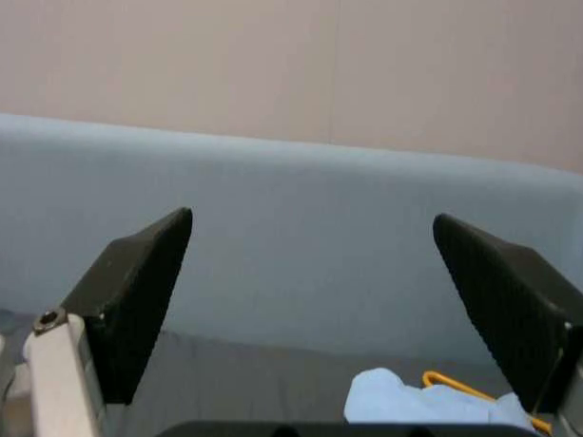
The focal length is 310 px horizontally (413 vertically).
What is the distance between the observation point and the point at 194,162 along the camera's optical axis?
0.73 meters

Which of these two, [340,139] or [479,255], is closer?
[479,255]

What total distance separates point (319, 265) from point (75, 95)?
2.472 ft

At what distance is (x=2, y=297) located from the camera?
30.94 inches

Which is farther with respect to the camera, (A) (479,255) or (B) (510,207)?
(B) (510,207)

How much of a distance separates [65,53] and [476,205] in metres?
1.10

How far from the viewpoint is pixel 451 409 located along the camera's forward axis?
18.32 inches

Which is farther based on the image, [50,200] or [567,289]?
[50,200]

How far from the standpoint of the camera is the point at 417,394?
49.0 cm

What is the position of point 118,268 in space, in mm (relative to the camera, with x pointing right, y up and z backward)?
(-51, -11, -90)

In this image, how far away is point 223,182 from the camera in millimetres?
732

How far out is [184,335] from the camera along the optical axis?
71.2 cm

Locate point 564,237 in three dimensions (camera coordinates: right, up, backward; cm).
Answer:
(63.9, -3.3, -72.3)

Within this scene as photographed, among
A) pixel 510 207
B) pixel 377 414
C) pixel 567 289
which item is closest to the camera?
pixel 567 289

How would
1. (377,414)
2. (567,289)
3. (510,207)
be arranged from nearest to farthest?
(567,289) < (377,414) < (510,207)

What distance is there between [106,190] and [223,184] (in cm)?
28.7

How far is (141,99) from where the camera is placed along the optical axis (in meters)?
0.84

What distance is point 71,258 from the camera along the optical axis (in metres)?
0.77

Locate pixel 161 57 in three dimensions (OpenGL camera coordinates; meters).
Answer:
(-0.349, 0.324, -0.819)

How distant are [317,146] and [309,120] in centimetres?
10.8

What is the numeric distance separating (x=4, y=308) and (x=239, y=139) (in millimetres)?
705

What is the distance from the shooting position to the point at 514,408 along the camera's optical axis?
0.47m

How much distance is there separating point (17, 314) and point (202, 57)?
26.04 inches
